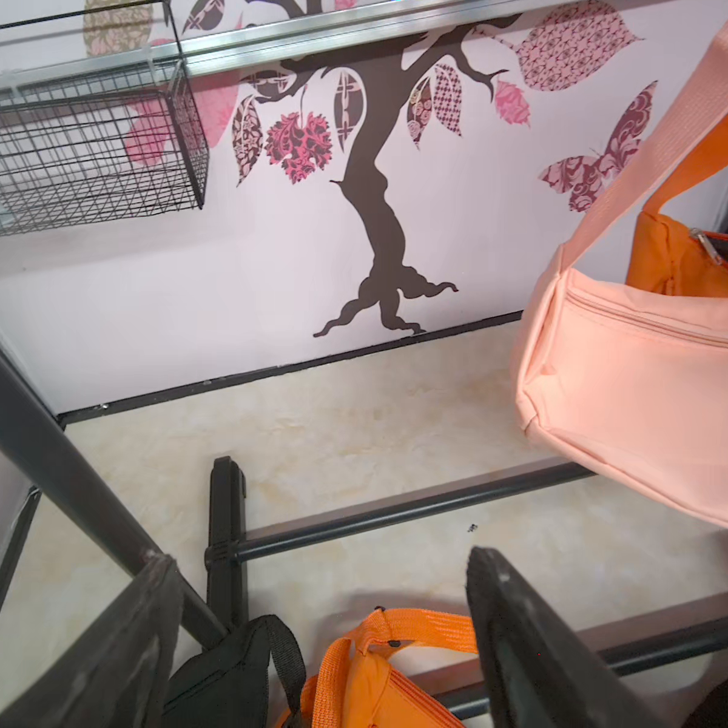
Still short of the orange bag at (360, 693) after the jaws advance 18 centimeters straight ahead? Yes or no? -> no
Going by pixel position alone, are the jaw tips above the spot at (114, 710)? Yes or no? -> yes
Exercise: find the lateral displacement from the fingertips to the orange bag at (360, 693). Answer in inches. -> 1.3 inches right
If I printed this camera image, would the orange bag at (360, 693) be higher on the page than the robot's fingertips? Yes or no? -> no
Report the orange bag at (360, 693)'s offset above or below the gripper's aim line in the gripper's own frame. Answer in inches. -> 11.0 inches down
